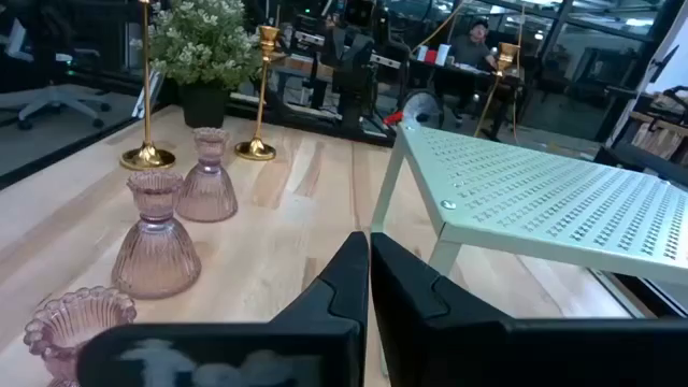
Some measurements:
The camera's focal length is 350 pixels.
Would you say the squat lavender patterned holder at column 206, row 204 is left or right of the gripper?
Left
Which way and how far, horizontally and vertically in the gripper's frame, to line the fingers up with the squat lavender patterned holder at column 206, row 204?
Left: 159 mm; down: 93 mm
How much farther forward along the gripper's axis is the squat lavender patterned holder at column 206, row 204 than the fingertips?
259 mm
